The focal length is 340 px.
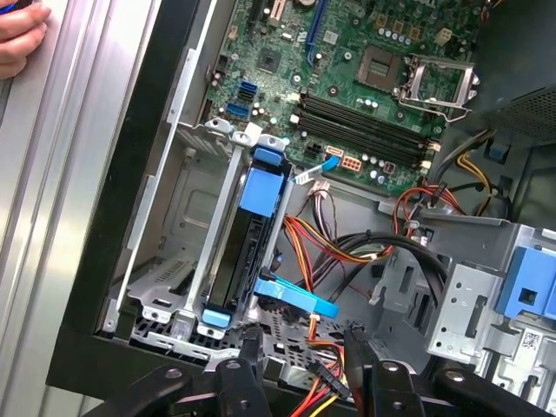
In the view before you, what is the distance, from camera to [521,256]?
8.49 inches

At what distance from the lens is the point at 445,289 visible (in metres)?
0.224

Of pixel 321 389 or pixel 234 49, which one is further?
pixel 234 49

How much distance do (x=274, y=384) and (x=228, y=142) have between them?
161 millimetres

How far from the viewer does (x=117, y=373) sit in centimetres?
19.8

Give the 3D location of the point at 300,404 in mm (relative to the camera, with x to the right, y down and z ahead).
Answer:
(13, 109, 194)

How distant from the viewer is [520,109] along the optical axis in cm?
29.8

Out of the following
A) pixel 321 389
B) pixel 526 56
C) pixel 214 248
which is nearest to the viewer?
pixel 321 389

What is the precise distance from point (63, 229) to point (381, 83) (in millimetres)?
372

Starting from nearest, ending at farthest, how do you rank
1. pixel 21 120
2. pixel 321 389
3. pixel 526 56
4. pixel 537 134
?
pixel 321 389 → pixel 526 56 → pixel 537 134 → pixel 21 120

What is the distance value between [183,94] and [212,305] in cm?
13.1

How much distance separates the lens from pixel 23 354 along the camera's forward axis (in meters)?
0.367

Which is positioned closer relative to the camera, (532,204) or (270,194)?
(270,194)

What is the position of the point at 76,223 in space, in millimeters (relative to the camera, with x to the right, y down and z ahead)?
(-215, 12, 365)

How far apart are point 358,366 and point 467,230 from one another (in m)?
0.204

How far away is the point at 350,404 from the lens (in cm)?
21.0

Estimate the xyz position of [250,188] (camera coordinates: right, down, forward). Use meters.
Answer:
(-0.017, -0.016, 0.216)

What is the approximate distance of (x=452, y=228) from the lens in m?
0.299

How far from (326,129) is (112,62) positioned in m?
0.237

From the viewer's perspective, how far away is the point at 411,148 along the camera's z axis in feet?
1.193

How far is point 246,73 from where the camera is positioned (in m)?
0.353

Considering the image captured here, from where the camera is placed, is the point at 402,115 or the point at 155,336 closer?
the point at 155,336

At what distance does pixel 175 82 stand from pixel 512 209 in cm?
37.6
